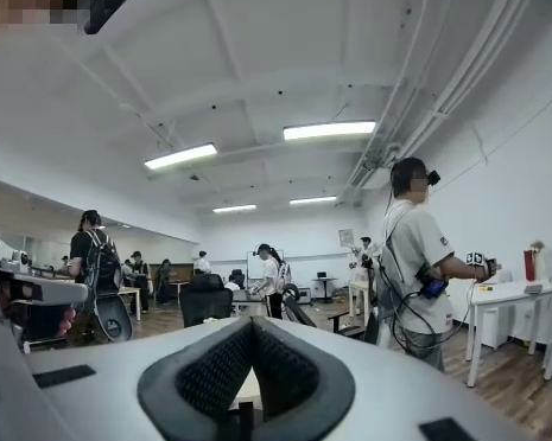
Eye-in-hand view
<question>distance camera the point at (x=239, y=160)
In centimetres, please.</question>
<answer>374.3</answer>
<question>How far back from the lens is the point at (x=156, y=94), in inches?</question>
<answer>84.1</answer>
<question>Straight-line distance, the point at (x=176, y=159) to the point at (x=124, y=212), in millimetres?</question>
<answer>2028</answer>
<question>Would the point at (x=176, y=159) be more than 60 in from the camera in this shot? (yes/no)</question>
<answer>yes</answer>
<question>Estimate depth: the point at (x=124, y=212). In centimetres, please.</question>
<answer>310.4</answer>
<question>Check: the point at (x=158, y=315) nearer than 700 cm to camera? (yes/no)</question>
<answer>yes</answer>
